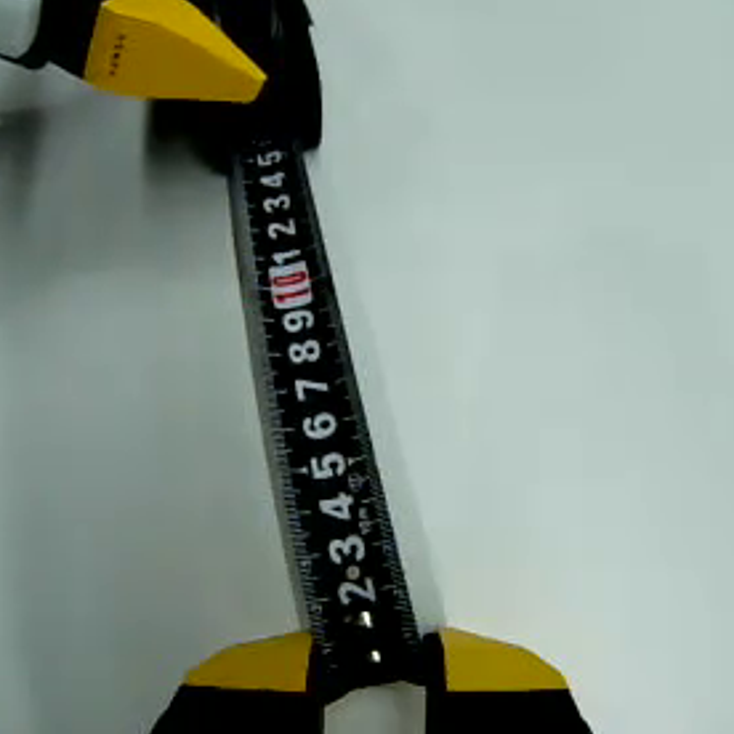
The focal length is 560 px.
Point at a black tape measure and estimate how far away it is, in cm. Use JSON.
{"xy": [344, 551], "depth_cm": 11.1}
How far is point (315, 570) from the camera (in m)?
0.11
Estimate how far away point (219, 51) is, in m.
0.13
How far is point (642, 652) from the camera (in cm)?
11.7
